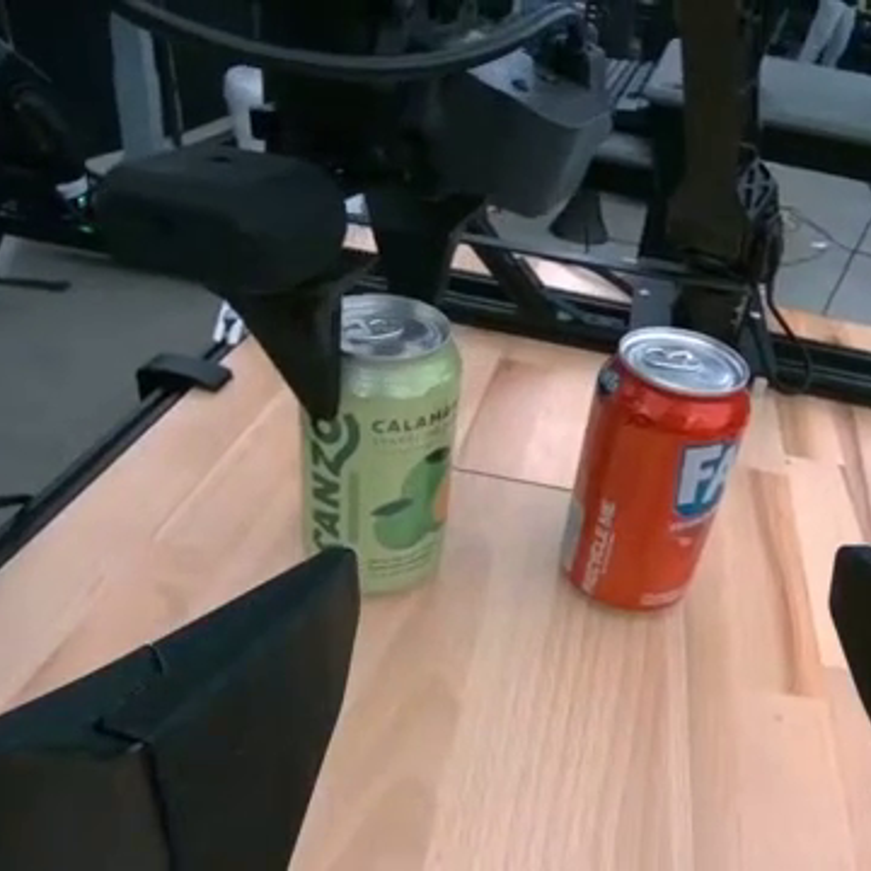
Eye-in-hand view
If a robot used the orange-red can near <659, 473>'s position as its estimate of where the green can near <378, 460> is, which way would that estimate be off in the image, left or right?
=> right
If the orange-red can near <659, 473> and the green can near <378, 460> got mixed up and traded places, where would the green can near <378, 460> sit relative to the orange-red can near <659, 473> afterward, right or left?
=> right
